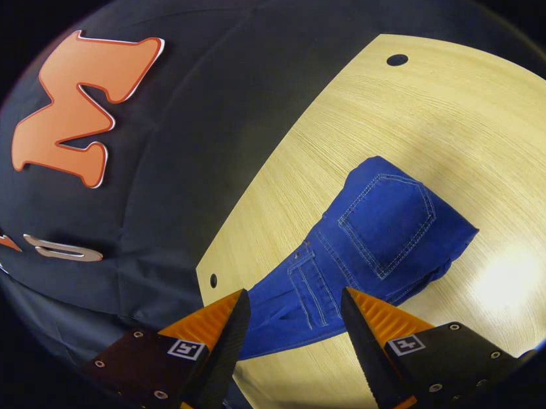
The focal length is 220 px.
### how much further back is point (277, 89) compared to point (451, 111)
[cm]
Point (277, 89) is 19.8 cm farther back.

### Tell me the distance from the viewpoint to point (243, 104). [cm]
Close to 38.6 cm.

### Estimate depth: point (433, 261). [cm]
Looks like 17.0 cm.

